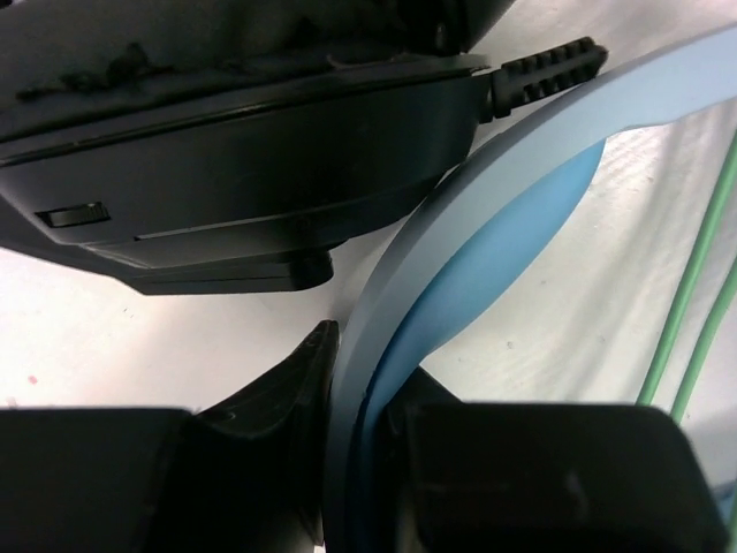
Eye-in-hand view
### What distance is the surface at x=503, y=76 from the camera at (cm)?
about 7.2cm

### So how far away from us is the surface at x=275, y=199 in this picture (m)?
about 0.061m

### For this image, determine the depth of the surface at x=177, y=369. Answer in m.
about 0.169m

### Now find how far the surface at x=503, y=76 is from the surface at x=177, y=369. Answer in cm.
about 15.0cm

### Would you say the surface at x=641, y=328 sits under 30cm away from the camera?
yes

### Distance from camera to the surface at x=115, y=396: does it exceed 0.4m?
no

